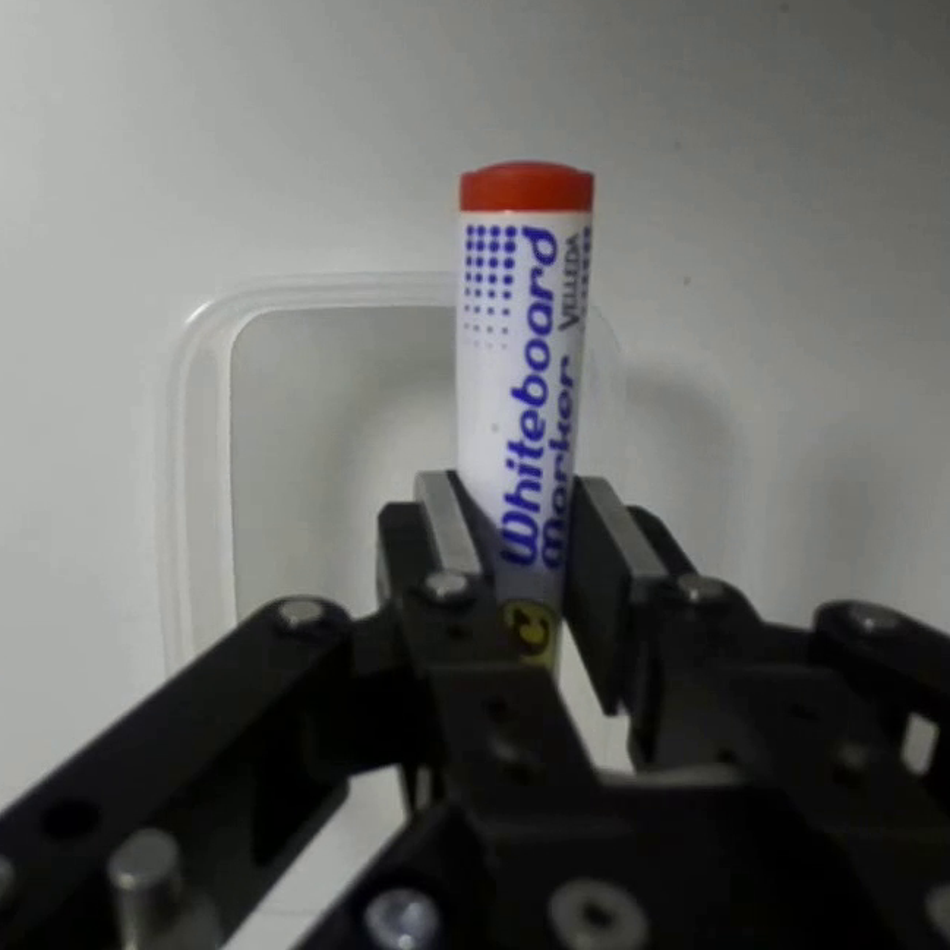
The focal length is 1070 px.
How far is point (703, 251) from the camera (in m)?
0.299
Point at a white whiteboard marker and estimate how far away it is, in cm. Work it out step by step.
Location: (520, 379)
Opposite edges: (513, 601), (527, 162)
Apparent span = sqrt((527 - 513)^2 + (601 - 162)^2) = 439 px
Actual span: about 6.6 cm
Distance = focal length * actual span / apparent span = 1070 * 6.6 / 439 = 16.1 cm
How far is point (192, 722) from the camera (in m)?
0.104
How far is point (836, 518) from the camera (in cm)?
32.3
